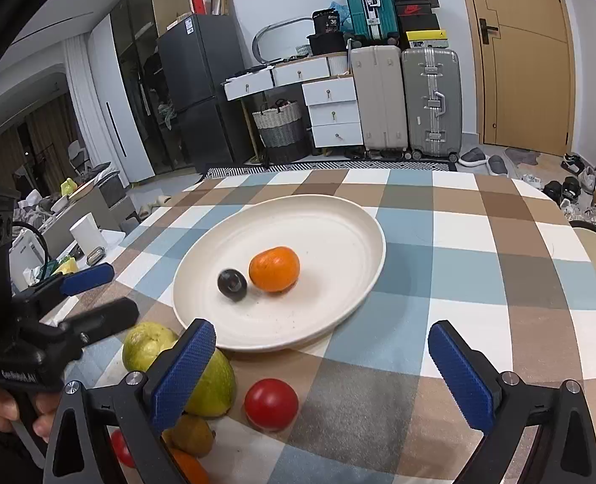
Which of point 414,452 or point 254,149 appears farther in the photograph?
point 254,149

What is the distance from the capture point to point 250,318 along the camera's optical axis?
20.0cm

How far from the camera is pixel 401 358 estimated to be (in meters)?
0.144

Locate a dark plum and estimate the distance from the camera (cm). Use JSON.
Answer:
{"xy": [233, 284], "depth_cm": 21.0}

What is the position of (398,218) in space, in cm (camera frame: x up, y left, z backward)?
(2.7, -10.9, -26.7)

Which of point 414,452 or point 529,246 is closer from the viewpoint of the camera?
point 414,452

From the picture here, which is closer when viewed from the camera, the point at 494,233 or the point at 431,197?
the point at 494,233

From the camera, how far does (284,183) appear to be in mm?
411

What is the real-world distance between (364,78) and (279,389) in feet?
5.370

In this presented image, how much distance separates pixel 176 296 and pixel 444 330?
0.676 ft

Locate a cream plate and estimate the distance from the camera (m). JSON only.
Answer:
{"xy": [334, 229], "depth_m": 0.263}

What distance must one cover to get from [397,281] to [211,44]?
2217mm

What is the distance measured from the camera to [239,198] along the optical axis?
409 mm

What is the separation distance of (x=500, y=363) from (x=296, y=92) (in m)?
2.175

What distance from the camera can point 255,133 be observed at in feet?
6.549

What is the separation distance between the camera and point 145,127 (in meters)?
2.267

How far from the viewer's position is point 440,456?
8.6 cm

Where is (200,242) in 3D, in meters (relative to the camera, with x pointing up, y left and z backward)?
(0.000, 0.108, -0.272)

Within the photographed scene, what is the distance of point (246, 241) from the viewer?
29.0 centimetres
